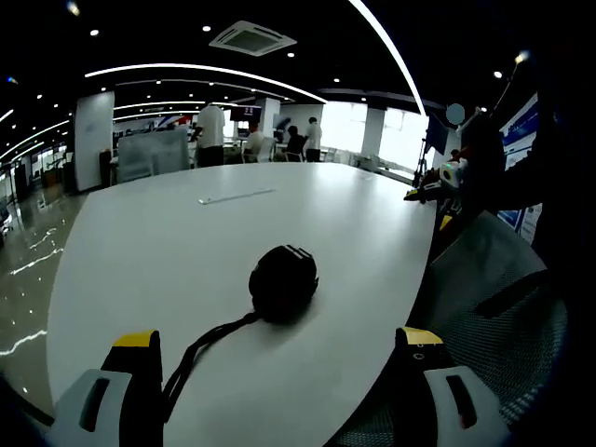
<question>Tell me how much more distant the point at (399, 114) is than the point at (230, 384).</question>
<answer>460.8 cm</answer>
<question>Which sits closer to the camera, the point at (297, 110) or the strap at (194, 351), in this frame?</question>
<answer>the strap at (194, 351)</answer>
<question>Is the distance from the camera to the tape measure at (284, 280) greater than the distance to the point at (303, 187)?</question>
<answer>no</answer>
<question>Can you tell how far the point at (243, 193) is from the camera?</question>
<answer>64.9 cm</answer>
